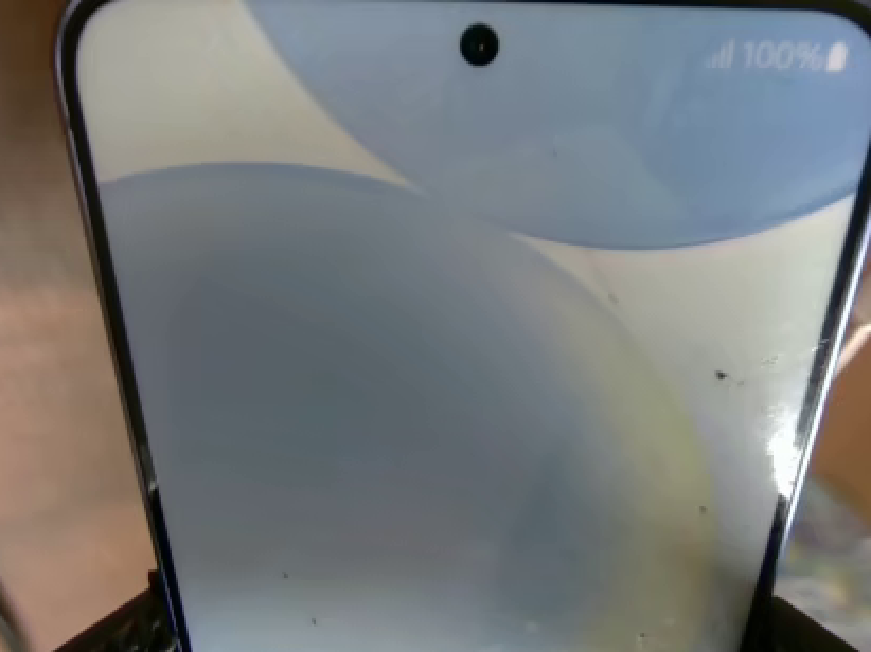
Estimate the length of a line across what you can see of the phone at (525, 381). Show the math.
True size: about 7.3 cm
Opposite edges: (121, 381), (825, 381)
Size in pixels = 825 - 121 = 704 px
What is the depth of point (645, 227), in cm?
6.4
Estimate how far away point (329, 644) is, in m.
0.09
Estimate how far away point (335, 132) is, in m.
0.06
